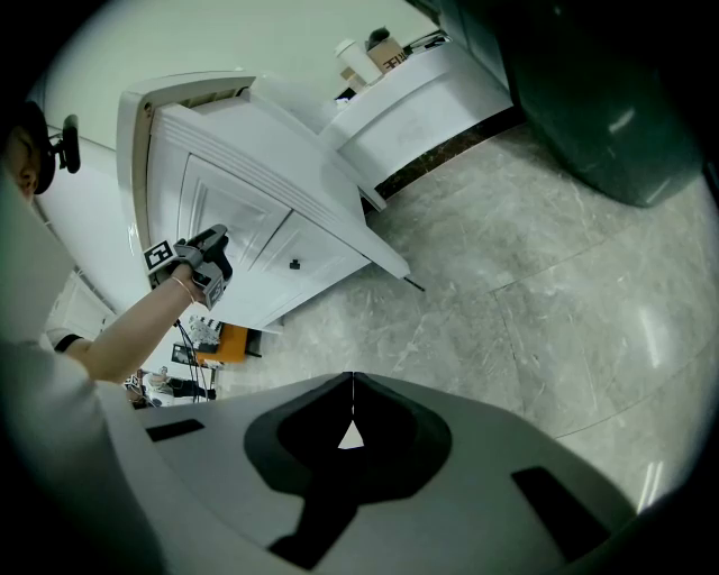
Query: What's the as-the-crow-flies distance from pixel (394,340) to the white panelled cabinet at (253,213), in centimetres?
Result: About 52.5 cm
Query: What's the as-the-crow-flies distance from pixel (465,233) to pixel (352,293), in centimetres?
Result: About 49.9 cm
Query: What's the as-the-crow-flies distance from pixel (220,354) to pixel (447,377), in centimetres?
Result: About 138.4 cm
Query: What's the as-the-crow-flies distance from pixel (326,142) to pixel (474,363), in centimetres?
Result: About 88.5 cm
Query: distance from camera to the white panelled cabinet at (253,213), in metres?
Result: About 0.307 m
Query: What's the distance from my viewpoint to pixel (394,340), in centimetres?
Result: About 53.6 cm
